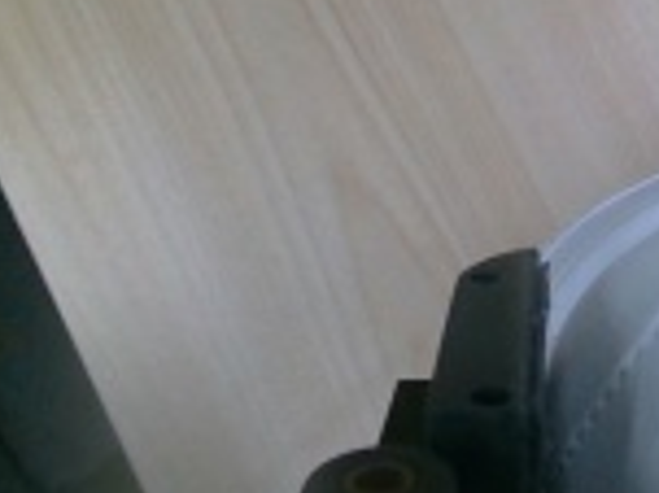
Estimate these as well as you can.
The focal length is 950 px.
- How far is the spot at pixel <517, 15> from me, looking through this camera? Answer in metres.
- Depth: 0.200 m.
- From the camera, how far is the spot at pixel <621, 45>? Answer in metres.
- Roughly 0.192 m.
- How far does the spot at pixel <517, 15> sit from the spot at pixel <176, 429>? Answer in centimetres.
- Just about 11.7 cm.
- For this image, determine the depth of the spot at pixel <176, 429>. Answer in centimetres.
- Estimated at 22.1 cm.
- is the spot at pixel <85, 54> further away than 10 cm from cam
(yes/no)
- yes
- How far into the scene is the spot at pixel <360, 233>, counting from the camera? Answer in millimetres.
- Roughly 209 mm from the viewpoint.
